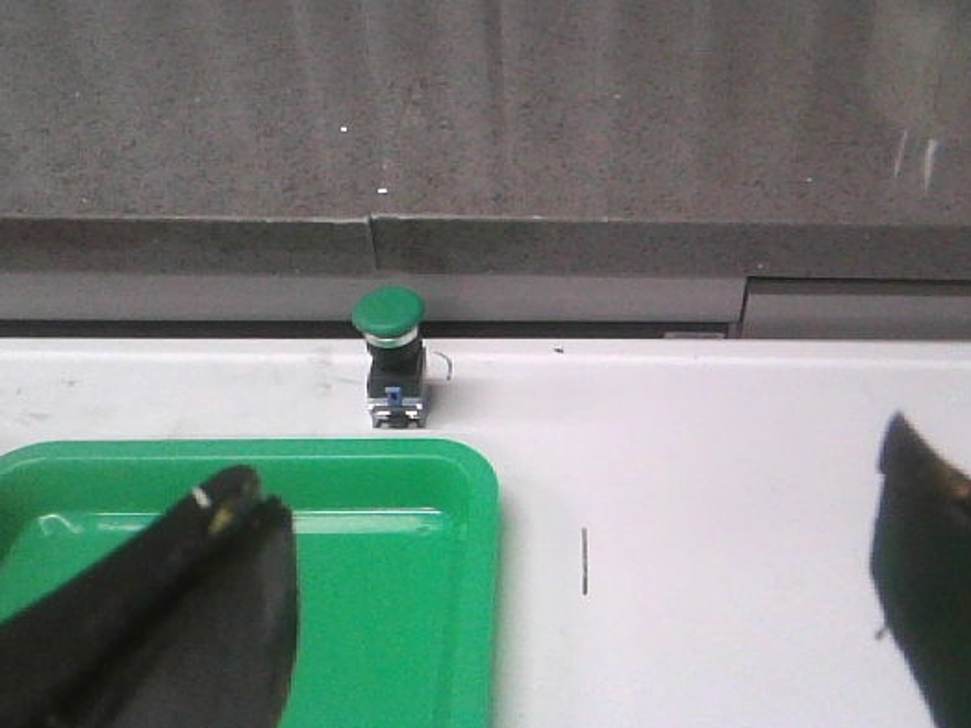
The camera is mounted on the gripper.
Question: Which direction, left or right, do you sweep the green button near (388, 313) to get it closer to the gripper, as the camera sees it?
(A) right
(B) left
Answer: (A) right

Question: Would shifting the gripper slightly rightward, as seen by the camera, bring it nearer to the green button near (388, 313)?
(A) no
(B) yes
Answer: (A) no

